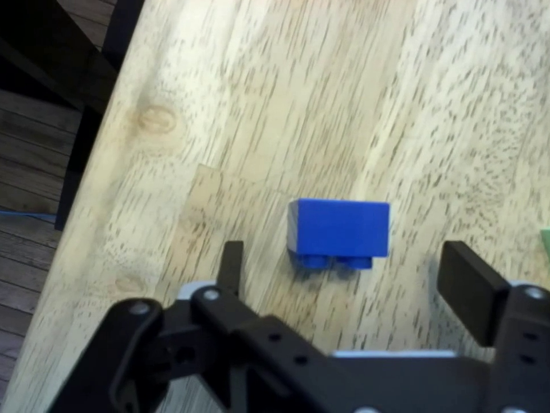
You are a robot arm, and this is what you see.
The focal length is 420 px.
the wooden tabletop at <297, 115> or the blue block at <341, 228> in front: the blue block
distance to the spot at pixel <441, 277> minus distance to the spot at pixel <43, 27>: -41.6 centimeters
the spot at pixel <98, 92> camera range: 82.3 centimeters
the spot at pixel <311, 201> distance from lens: 14.8 centimeters
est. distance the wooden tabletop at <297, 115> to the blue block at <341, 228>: 5.4 centimeters
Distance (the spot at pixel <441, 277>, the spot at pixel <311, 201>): 6.0 centimeters
